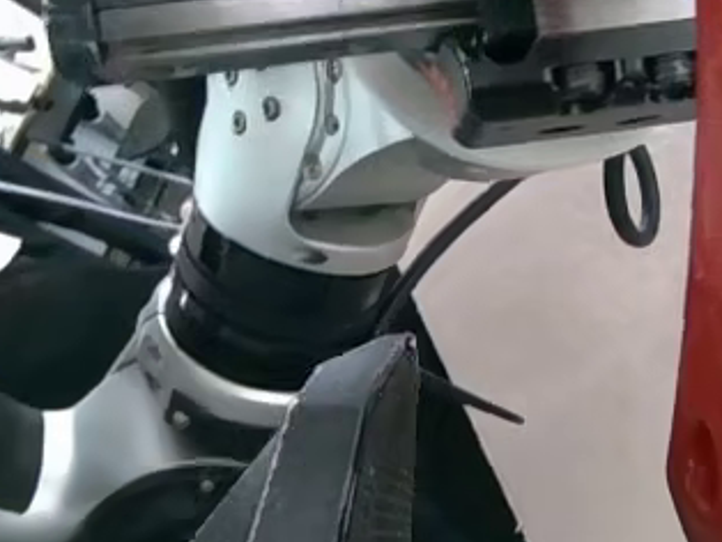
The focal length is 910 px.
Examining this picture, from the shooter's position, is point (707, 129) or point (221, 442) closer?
point (707, 129)

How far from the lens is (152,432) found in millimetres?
273

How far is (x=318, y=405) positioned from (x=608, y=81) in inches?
1.87

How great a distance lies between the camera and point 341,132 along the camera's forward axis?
0.671 feet

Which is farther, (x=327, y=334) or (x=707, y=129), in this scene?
(x=327, y=334)

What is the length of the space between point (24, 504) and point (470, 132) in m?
0.206

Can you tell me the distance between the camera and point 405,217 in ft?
0.798

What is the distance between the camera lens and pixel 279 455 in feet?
0.254

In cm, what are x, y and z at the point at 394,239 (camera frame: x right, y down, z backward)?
(0.9, -0.8, -24.4)

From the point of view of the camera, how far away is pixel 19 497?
26.4cm

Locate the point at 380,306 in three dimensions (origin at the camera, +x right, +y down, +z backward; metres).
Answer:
(0.006, 0.011, -0.270)

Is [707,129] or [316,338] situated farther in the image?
[316,338]

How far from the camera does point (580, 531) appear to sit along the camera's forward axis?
0.246 meters

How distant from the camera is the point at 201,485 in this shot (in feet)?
0.869

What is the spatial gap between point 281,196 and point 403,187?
29 millimetres

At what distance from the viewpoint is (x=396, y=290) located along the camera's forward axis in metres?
0.271

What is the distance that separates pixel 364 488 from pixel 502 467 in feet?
0.713

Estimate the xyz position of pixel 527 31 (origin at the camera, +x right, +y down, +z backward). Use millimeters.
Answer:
(18, -26, -96)

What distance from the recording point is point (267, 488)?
2.90 inches

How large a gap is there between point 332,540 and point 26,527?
0.728ft

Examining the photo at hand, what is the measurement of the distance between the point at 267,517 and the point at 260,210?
16.1 cm
